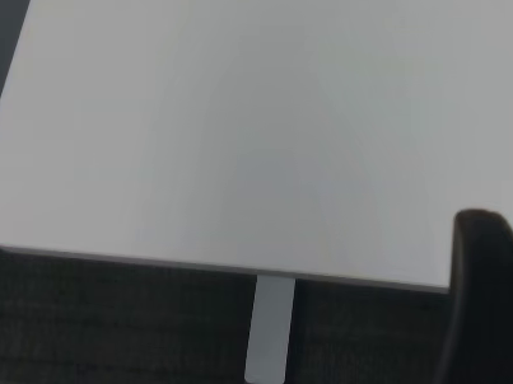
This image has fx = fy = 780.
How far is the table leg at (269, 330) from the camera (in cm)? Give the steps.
True size ~ 6.4 cm
Edge pixels: (251, 328), (288, 332)
Size in the image = sqrt((288 - 251)**2 + (332 - 328)**2) = 37 px
Distance = focal length * true size / size in the image = 780 * 6.4 / 37 = 134.9 cm
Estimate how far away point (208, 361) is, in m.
1.356
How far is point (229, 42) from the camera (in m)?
0.552
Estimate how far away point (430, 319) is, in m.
1.374
